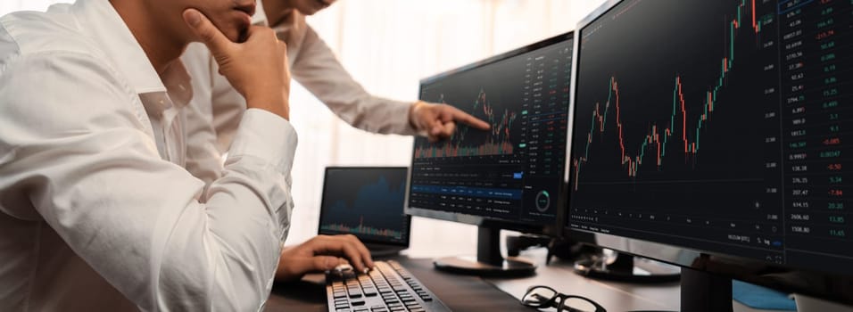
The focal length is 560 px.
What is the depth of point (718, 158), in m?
0.623
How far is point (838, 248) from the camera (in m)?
0.512
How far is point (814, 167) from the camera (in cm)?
53.1
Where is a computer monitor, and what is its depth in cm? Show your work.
Position in the image: (501, 151)
Endpoints: (461, 271), (531, 45)
Size in the image = sqrt((531 - 461)**2 + (271 - 45)**2) = 237 px
Physical size ~ 46.4 cm
Depth = focal length * physical size / size in the image = 560 * 46.4 / 237 = 109.6 cm
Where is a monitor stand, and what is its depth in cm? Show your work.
Position in the image: (627, 270)
Endpoints: (575, 266), (679, 274)
Size in the image = sqrt((679 - 575)**2 + (274 - 266)**2) = 104 px
Physical size ~ 21.4 cm
Depth = focal length * physical size / size in the image = 560 * 21.4 / 104 = 115.2 cm
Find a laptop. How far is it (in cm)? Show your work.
Position in the image: (367, 207)
Endpoints: (325, 176), (408, 237)
Size in the image = sqrt((408 - 325)**2 + (237 - 176)**2) = 103 px
Physical size ~ 27.5 cm
Depth = focal length * physical size / size in the image = 560 * 27.5 / 103 = 149.5 cm
